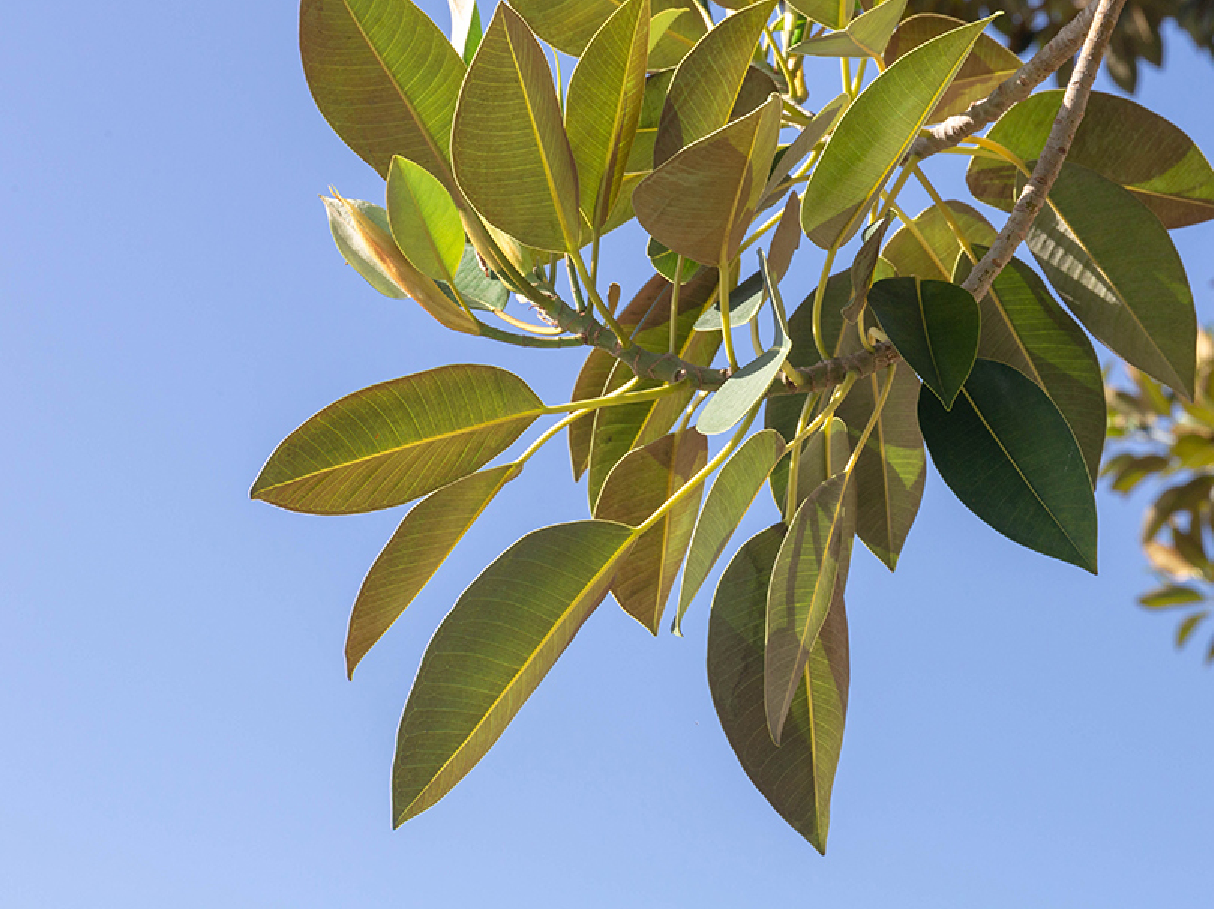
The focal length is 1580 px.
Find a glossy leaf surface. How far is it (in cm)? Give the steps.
Pixel: (398, 440)
Endpoints: (254, 494), (530, 393)
Size in pixels = sqrt((530 - 254)^2 + (494 - 393)^2) = 294 px
Actual size: about 16.0 cm
Distance from the camera = focal length * actual size / size in pixels = 1580 * 16.0 / 294 = 86.0 cm
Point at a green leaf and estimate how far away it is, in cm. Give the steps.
Pixel: (745, 693)
Endpoints: (742, 546), (817, 849)
Size in pixels = sqrt((817 - 742)^2 + (849 - 546)^2) = 312 px
Actual size: about 18.0 cm
Distance from the camera = focal length * actual size / size in pixels = 1580 * 18.0 / 312 = 91.2 cm
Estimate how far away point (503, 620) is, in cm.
84.0
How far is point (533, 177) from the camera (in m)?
0.823
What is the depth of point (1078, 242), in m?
0.966
